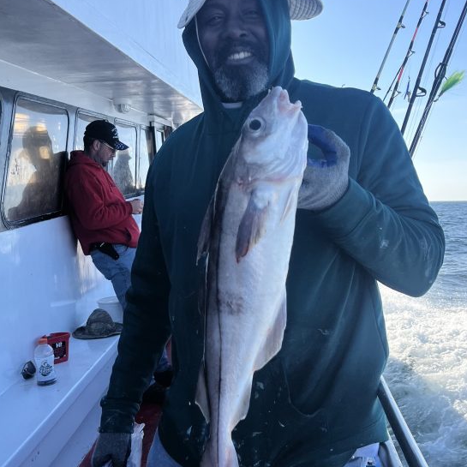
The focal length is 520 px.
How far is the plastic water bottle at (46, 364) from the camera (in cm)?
384.8
